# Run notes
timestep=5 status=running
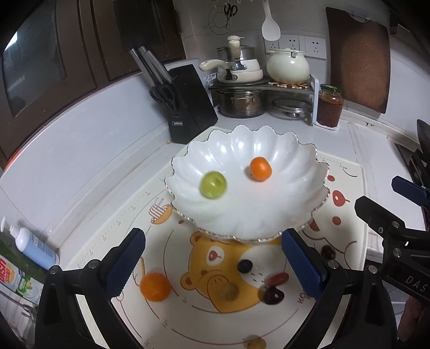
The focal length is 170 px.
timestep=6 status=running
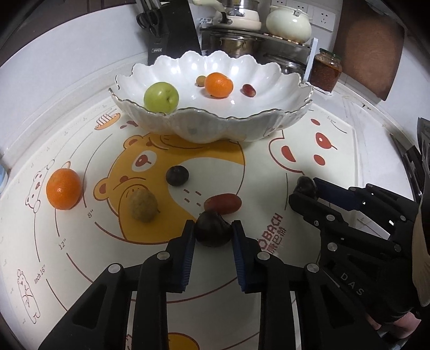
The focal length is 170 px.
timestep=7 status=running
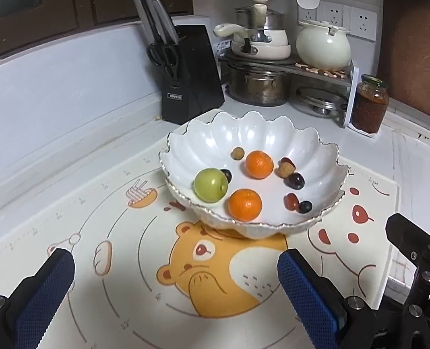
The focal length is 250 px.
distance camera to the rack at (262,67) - 62.4 cm
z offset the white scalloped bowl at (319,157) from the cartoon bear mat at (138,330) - 18.7 cm
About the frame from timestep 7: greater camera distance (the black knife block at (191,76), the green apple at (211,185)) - the black knife block
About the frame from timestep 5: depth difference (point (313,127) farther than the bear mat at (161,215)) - 16.2 cm
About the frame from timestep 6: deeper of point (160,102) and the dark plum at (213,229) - point (160,102)
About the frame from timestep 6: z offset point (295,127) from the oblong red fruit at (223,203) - 9.8 cm
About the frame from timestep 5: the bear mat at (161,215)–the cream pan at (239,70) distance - 51.1 cm
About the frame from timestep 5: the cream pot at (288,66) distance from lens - 39.8 cm
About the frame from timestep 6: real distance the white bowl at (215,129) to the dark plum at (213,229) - 7.8 cm
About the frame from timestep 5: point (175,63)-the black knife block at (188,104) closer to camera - the black knife block at (188,104)
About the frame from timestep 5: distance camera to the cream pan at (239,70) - 46.5 cm
